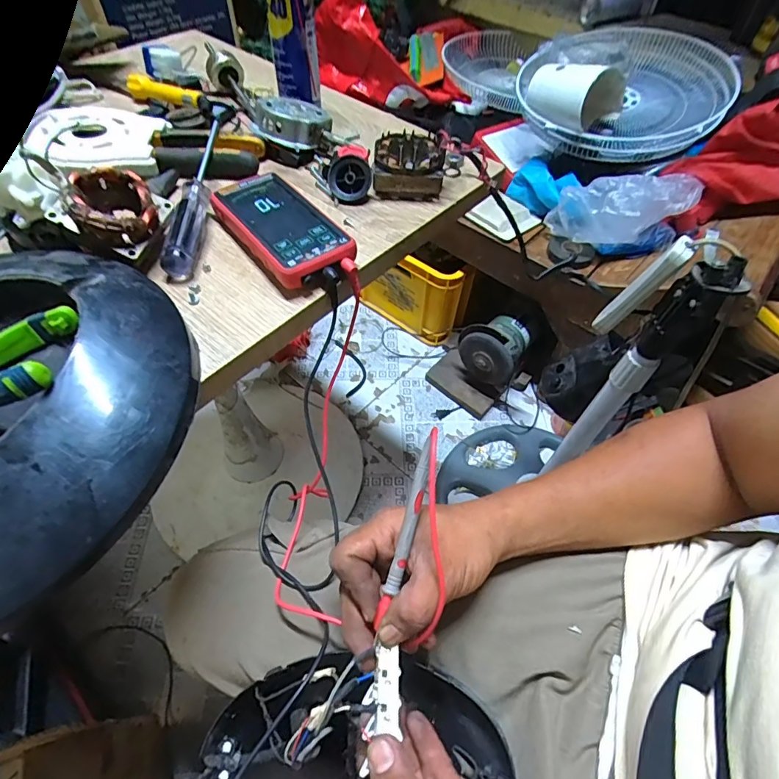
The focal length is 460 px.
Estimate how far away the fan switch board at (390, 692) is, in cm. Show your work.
Edges: (396, 645), (397, 741)
Real span: about 6.0 cm
Span in the image = sqrt((397 - 396)^2 + (741 - 645)^2) = 96 px
Depth = focal length * real span / span in the image = 460 * 6.0 / 96 = 28.8 cm
